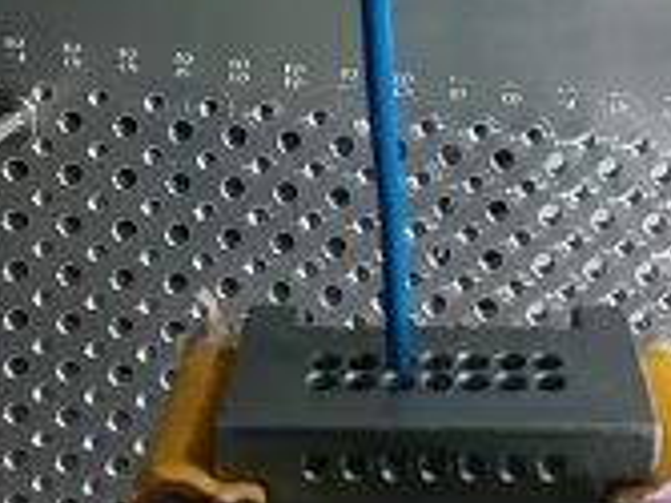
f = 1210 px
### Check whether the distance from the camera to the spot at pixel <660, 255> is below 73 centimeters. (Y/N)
Y

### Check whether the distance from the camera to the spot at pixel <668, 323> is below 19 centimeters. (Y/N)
N

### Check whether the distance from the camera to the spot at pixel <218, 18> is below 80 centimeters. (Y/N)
Y

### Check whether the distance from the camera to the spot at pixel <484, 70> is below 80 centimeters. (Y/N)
Y

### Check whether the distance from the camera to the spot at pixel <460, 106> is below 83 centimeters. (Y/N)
Y

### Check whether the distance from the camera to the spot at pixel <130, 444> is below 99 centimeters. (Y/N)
Y

